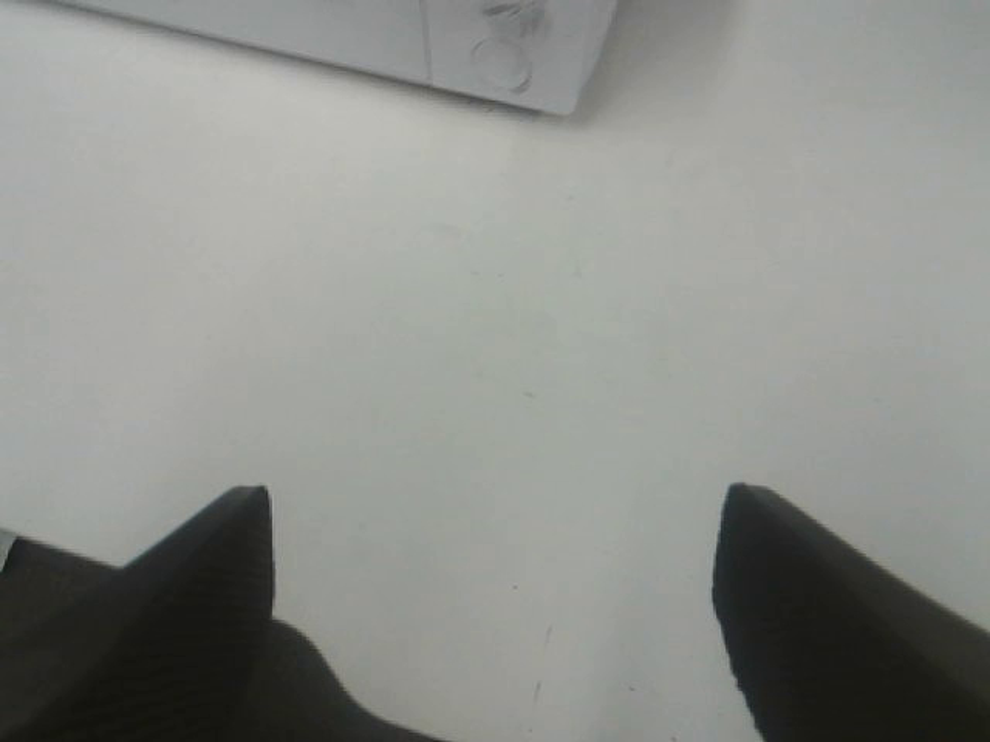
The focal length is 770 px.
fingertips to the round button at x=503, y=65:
38.5 cm
